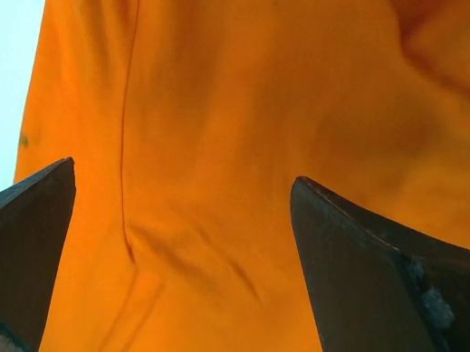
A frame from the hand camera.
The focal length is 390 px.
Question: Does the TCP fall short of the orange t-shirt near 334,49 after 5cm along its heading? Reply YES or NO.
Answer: NO

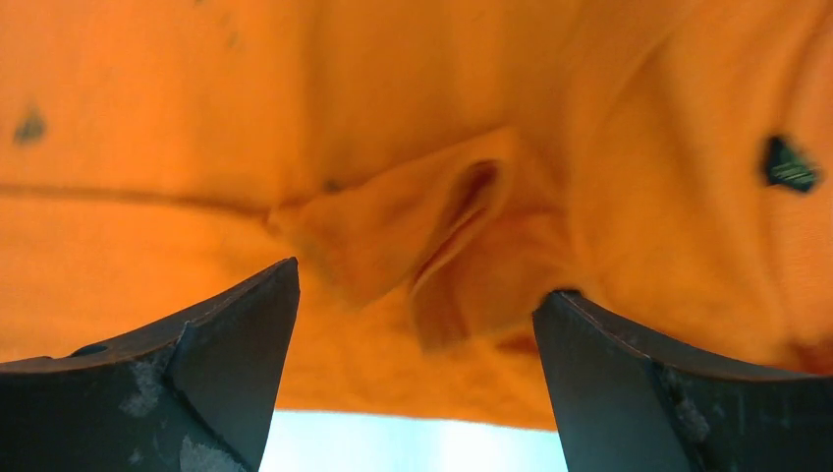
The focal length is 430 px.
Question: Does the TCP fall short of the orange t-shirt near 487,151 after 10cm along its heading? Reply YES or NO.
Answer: NO

